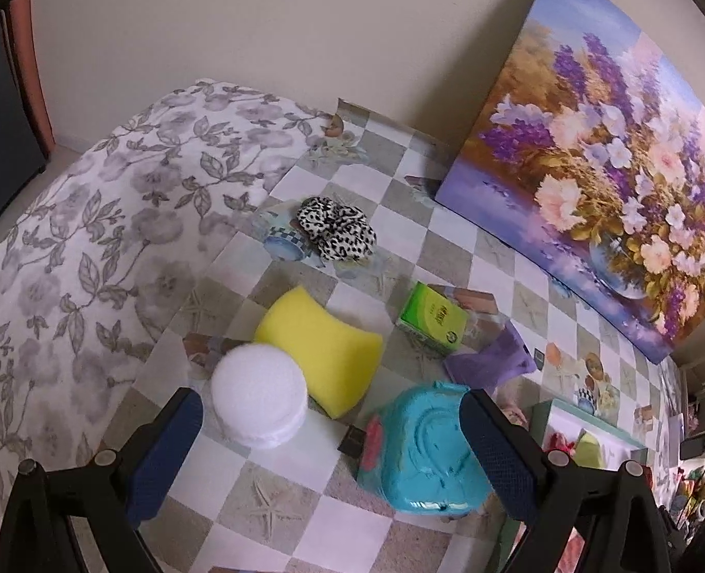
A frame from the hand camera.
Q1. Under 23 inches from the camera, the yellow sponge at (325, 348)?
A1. yes

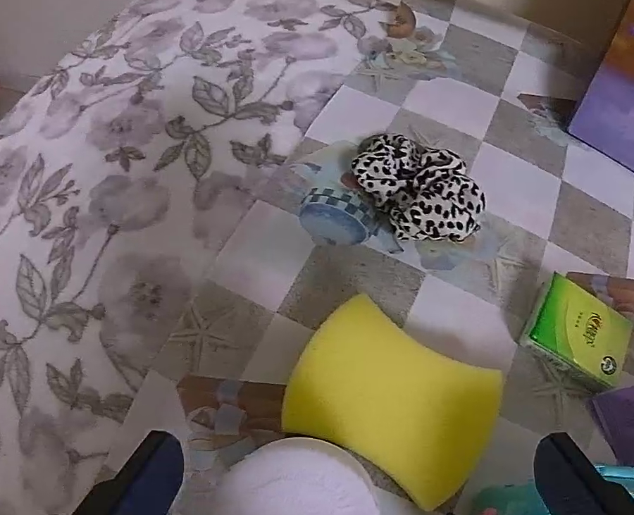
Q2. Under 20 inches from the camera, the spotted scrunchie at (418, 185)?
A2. yes

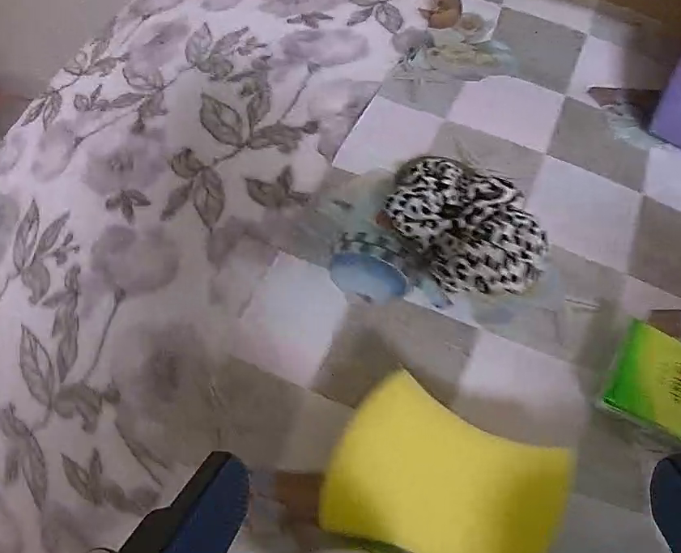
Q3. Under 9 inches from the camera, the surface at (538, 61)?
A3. no

